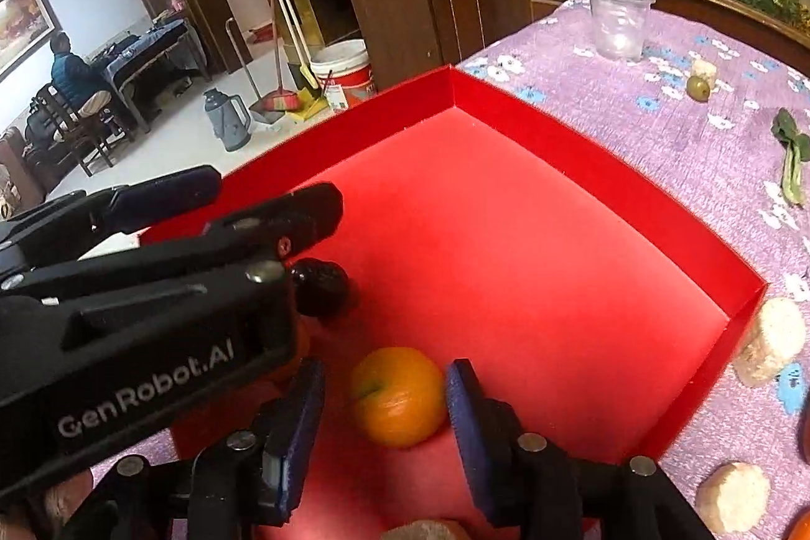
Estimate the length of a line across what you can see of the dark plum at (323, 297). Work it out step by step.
Real size ≈ 2.9 cm
Opposite edges: (317, 259), (328, 321)
Apparent size = √((328 - 317)² + (321 - 259)²) = 63 px
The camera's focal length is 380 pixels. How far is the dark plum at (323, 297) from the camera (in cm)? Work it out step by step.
Distance from the camera = focal length · real size / apparent size = 380 · 2.9 / 63 = 17.5 cm
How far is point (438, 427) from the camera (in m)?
0.13
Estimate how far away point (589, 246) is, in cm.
16.9
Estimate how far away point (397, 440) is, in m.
0.12
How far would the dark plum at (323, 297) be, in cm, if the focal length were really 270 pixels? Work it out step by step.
Distance from the camera = focal length · real size / apparent size = 270 · 2.9 / 63 = 12.4 cm
